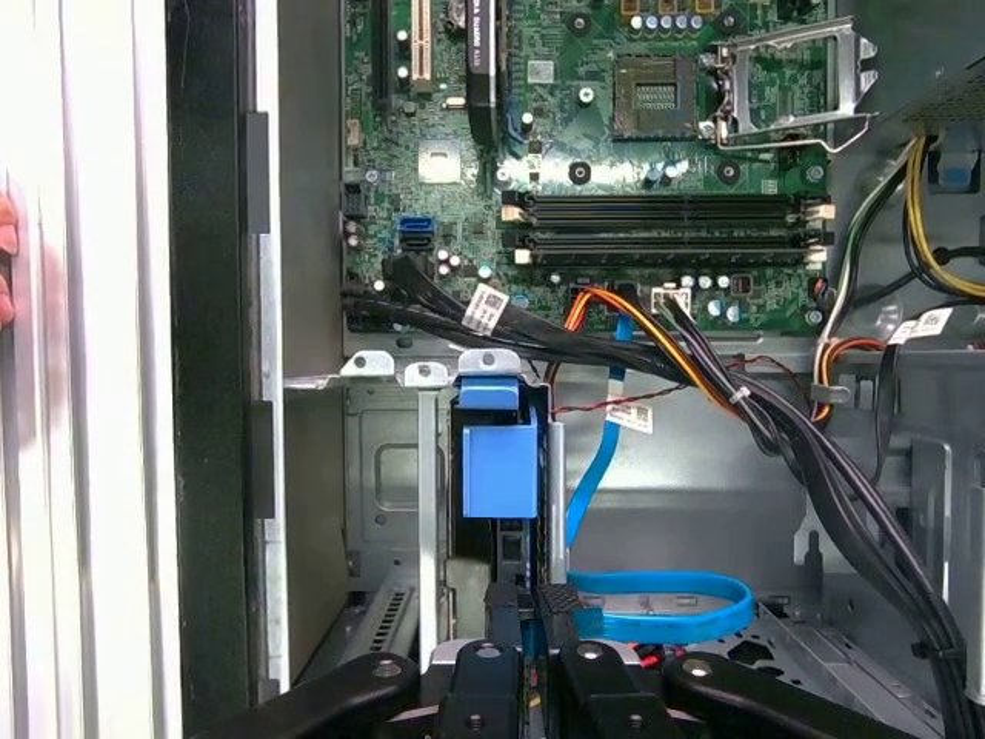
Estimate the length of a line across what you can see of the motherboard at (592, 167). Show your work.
Actual size ~ 24.3 cm
Edge pixels: (345, 167), (827, 167)
Size in pixels = 827 - 345 = 482 px
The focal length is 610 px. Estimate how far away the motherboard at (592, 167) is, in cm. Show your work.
Distance from the camera = focal length * actual size / size in pixels = 610 * 24.3 / 482 = 30.8 cm
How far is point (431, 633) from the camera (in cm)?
17.8
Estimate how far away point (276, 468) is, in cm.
16.4
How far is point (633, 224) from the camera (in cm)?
29.9
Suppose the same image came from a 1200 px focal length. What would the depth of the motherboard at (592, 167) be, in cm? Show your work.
Distance from the camera = focal length * actual size / size in pixels = 1200 * 24.3 / 482 = 60.5 cm
